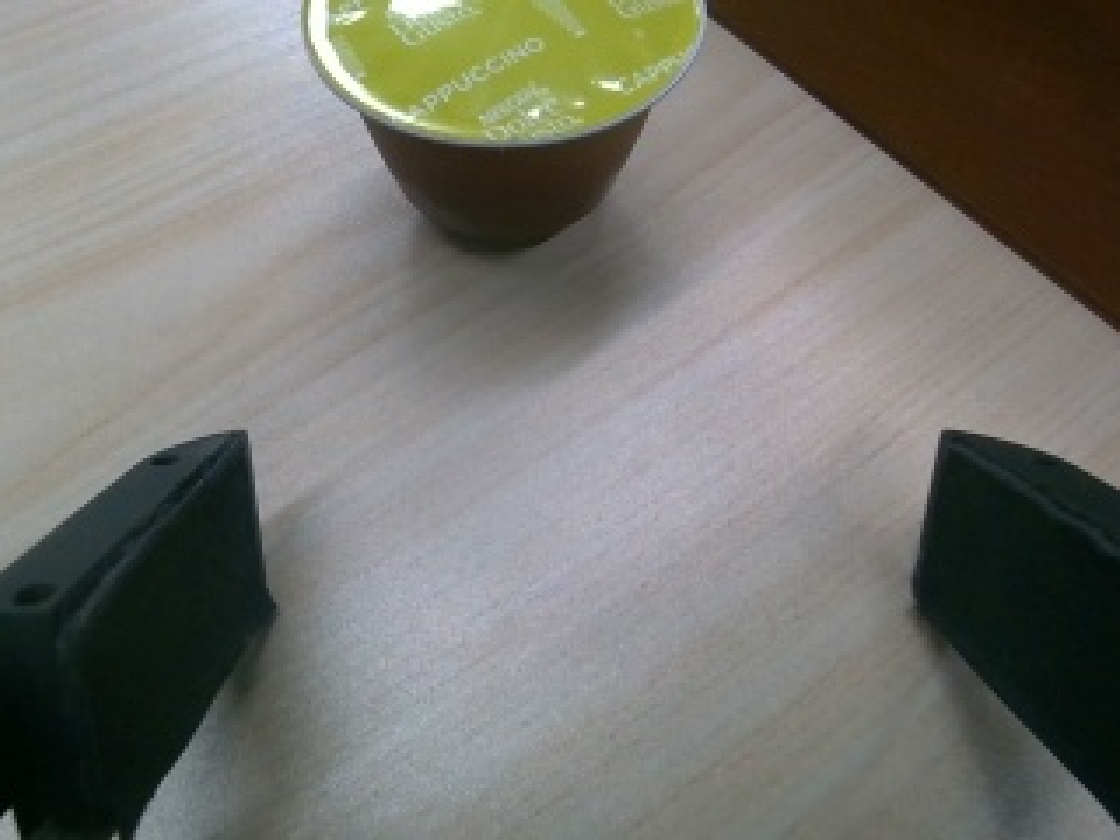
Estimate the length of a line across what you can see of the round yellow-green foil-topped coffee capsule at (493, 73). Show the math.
True size: about 4.6 cm
Edge pixels: (320, 73), (680, 73)
Apparent size = 680 - 320 = 360 px
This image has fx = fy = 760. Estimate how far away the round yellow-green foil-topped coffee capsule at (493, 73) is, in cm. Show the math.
Distance = focal length * true size / apparent size = 760 * 4.6 / 360 = 9.7 cm
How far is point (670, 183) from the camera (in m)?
0.136
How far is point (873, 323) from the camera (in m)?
0.122
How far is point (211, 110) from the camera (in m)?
0.146
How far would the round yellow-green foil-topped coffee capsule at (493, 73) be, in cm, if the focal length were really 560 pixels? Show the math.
Distance = focal length * true size / apparent size = 560 * 4.6 / 360 = 7.2 cm
